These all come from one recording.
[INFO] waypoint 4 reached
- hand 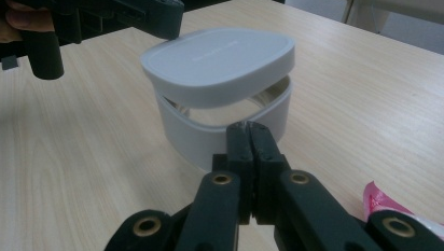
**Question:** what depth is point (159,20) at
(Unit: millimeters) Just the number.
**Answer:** 155

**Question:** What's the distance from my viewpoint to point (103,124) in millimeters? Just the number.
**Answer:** 269

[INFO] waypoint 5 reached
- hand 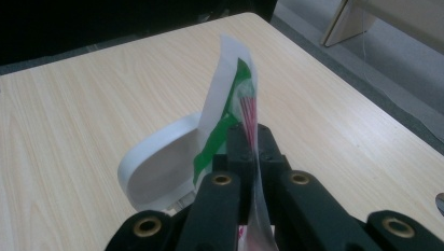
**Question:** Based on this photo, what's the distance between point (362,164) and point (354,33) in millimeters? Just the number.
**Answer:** 1886

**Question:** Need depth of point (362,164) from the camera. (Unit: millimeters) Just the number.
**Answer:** 351

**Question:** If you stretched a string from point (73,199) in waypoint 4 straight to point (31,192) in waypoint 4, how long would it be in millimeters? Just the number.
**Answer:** 42

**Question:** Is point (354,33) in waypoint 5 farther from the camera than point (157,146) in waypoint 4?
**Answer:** yep

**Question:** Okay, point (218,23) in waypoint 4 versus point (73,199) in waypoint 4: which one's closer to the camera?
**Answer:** point (73,199) in waypoint 4

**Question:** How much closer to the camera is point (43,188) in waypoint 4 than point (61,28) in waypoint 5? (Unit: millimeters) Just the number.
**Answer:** 363

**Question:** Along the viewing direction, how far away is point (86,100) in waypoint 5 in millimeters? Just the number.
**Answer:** 358

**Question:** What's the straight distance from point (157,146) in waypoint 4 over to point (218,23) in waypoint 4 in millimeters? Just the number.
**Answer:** 326

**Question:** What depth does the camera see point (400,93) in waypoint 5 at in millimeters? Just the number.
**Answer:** 1553

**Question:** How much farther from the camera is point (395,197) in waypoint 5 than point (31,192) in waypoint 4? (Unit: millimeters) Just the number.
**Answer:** 115

